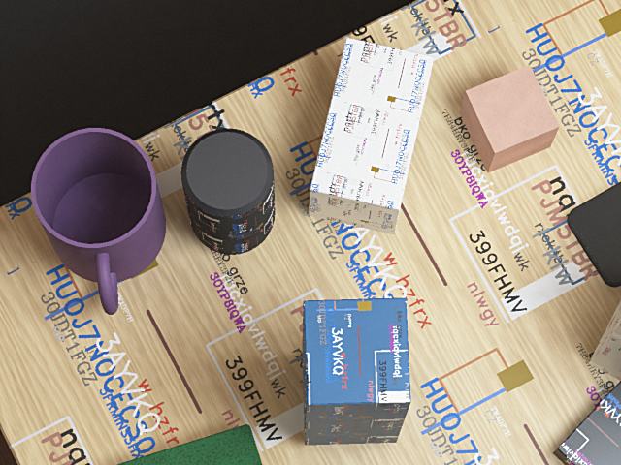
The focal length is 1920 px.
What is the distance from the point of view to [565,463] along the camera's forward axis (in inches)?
56.57

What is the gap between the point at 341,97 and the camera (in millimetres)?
1433

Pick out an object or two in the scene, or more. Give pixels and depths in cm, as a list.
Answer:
- block (508, 118): 145.3 cm
- box (355, 370): 126.9 cm

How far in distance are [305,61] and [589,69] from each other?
22.5cm

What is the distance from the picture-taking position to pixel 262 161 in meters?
1.372

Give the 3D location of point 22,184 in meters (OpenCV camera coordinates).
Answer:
(-0.341, -0.057, 2.279)

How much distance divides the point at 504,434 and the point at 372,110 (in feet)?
0.863

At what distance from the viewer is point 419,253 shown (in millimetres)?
1482

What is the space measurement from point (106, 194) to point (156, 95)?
751 mm

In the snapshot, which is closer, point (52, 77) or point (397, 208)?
point (397, 208)

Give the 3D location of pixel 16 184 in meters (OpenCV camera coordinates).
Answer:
(-0.347, -0.057, 2.266)

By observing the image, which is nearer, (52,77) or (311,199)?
(311,199)

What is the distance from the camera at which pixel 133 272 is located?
1463 millimetres

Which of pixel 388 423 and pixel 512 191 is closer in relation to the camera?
pixel 388 423

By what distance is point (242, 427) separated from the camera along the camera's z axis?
1.410 metres

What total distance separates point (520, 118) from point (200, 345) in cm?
29.8

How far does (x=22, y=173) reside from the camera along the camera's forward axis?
2244 millimetres

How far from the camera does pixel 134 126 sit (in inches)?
90.08
